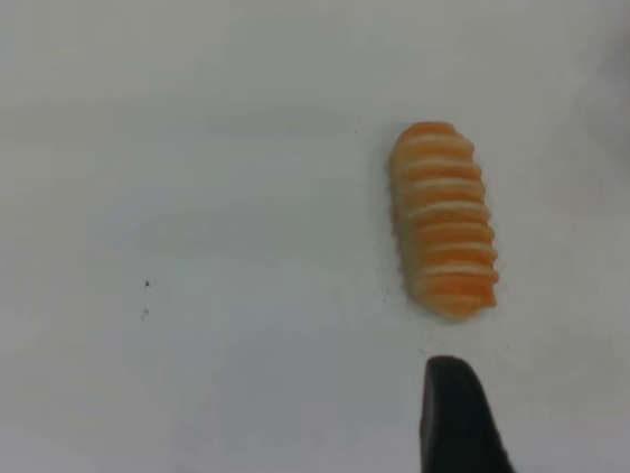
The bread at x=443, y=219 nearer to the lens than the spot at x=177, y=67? Yep
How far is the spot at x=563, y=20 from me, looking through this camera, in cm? 59.6 cm, roughly.
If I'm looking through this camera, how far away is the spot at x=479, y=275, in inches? Its depth is about 17.8 in.
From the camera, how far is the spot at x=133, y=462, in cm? 42.7 cm or so.
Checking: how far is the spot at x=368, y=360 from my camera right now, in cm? Roughly 46.3 cm from the viewpoint.
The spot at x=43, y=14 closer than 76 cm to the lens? Yep
